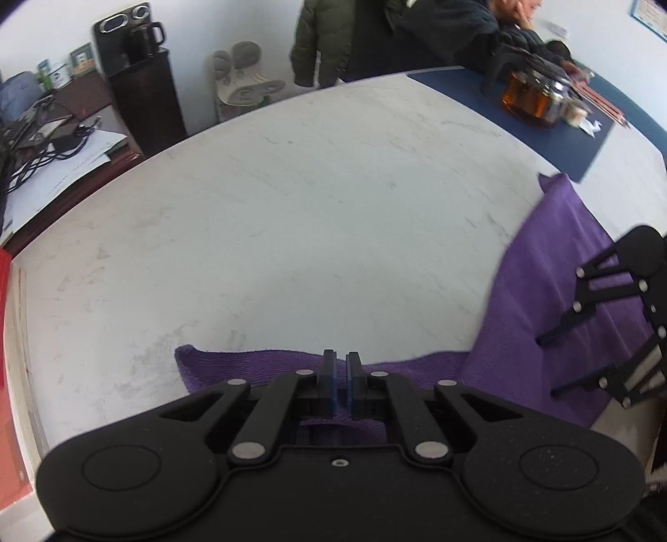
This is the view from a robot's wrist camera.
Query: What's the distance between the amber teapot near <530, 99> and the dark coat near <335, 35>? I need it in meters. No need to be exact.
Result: approx 0.74 m
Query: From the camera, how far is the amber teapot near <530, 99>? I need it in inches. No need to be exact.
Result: Roughly 16 in from the viewpoint.
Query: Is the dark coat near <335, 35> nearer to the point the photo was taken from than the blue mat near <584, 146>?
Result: nope
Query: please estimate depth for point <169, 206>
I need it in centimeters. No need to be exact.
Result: 27 cm from the camera.
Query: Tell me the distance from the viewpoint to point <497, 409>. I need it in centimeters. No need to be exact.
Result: It's roughly 8 cm from the lens.
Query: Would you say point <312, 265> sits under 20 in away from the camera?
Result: yep
